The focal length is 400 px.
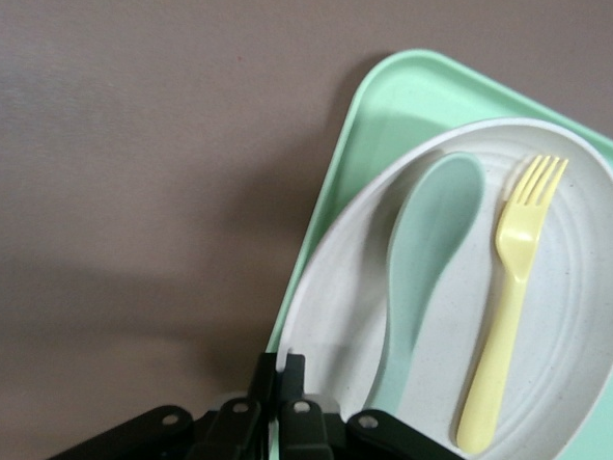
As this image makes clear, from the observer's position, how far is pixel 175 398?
0.204 meters

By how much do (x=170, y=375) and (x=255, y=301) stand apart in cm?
5.7

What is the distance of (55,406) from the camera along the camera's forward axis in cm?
19.1

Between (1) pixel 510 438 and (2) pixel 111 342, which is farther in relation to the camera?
(1) pixel 510 438

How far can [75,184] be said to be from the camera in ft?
0.576

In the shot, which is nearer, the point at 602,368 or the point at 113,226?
the point at 113,226

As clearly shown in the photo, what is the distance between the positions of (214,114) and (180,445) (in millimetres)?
136

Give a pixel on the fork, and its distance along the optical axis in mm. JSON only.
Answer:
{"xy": [511, 299], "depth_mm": 207}

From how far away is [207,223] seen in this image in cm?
19.2

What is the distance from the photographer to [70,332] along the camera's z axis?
186 mm

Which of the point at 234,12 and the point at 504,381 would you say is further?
the point at 504,381

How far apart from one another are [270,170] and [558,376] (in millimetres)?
197

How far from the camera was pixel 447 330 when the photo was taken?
207 millimetres

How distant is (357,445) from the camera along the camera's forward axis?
0.105 m

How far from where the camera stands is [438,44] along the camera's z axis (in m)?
0.202

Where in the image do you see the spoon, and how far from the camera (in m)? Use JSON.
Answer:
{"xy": [427, 248], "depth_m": 0.172}

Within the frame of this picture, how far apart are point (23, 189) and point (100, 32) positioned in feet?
0.242

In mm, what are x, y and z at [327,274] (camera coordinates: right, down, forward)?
(9, 19, 169)

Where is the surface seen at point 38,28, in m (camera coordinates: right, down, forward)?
(-0.108, -0.081, 0.162)

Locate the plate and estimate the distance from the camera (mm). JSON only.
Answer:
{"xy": [583, 330], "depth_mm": 221}
